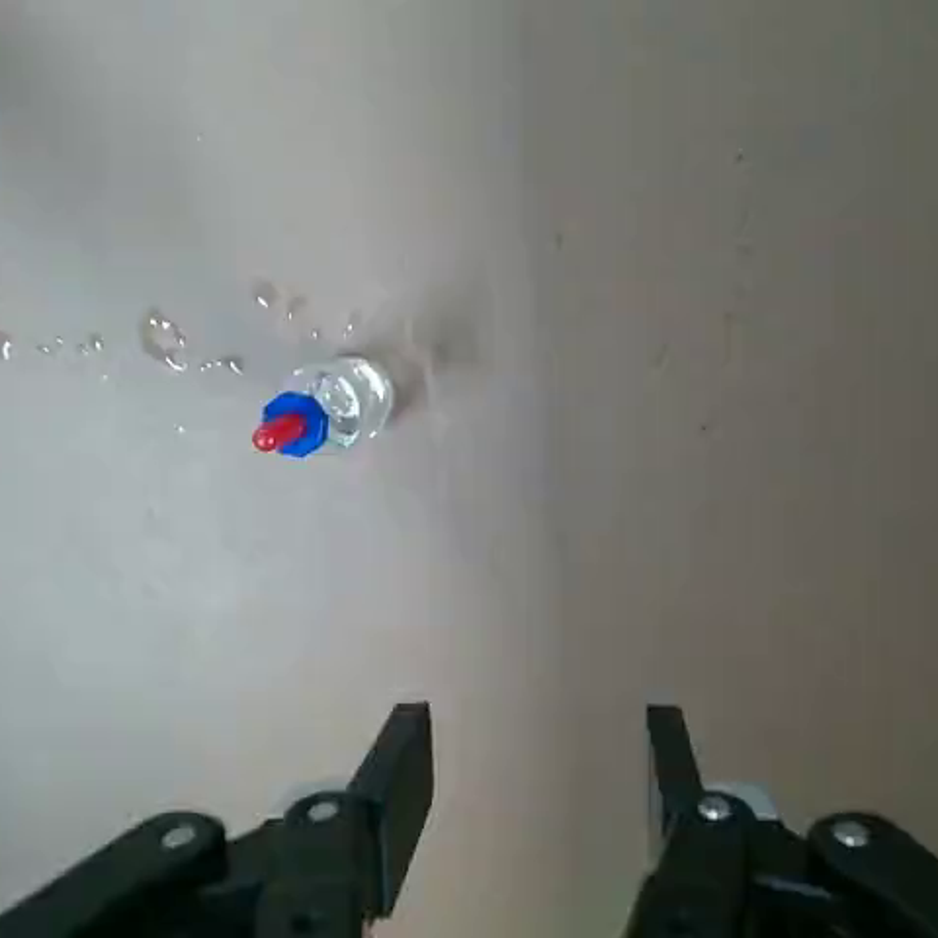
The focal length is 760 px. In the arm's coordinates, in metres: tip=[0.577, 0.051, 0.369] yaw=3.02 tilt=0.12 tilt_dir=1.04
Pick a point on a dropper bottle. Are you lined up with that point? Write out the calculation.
Dropper bottle: pixel (327, 411)
Going straight down, the gripper lands at: (598, 431)
Offset right in the picture ≈ -0.147 m
Offset up in the picture ≈ 0.027 m
Picture right, in the arm's axes = (cos(yaw), sin(yaw)) = (cos(3.02), sin(3.02)) = (-0.993, 0.121)
Picture up, in the arm's axes = (-sin(yaw), cos(yaw)) = (-0.121, -0.993)
Move = offset right × picture right + offset up × picture up = -0.147 × (-0.993, 0.121) + 0.027 × (-0.121, -0.993) = (0.143, -0.045) m
Goal = tip + move = (0.577, 0.051) + (0.143, -0.045) = (0.720, 0.006) m
Distance to move = √(0.143² + (-0.045)²) = 0.150 m
Lined up (within 0.02 m)? 0.150 ≥ 0.02, so no
